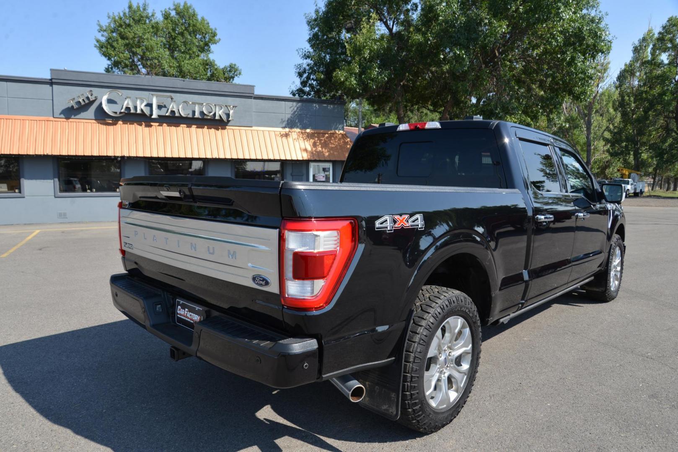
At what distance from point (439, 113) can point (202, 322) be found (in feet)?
76.6

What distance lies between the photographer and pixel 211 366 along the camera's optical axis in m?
3.67

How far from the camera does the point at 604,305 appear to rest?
222 inches

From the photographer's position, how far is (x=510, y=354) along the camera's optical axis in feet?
13.1

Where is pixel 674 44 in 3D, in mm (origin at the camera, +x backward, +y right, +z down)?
(-38188, 28717, -15587)

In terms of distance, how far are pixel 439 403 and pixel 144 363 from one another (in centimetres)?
244

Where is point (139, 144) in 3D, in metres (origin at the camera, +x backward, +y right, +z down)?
(-16.31, -7.29, -3.00)

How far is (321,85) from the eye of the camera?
73.7 ft

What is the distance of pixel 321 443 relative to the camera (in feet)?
8.60

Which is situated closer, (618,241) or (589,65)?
(618,241)

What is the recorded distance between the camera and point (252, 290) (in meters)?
2.27

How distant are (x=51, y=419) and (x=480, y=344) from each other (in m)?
2.82

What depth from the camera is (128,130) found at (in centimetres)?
1638

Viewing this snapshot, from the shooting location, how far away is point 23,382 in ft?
11.0

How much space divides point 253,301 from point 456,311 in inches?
50.2

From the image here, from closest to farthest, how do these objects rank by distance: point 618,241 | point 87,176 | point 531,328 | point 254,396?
point 254,396
point 531,328
point 618,241
point 87,176

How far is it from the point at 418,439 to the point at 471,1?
1864 cm

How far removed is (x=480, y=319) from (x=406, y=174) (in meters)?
1.43

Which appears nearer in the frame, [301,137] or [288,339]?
[288,339]

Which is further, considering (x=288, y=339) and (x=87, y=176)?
(x=87, y=176)

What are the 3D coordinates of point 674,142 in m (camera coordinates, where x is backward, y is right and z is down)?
(-37.56, 28.21, -7.04)

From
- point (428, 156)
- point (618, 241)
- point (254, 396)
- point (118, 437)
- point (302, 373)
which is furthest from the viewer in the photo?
point (618, 241)

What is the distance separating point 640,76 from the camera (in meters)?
41.8
